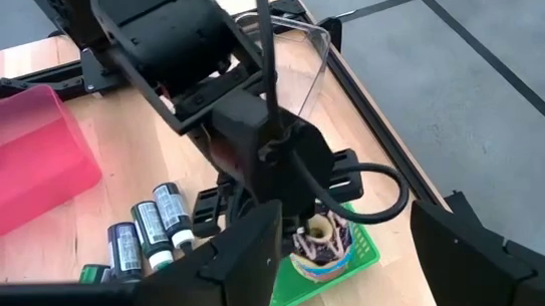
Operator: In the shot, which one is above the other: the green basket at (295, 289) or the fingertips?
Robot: The fingertips.
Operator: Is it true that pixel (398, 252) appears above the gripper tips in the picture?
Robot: No.
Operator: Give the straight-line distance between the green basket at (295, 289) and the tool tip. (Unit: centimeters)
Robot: 35.5 cm.
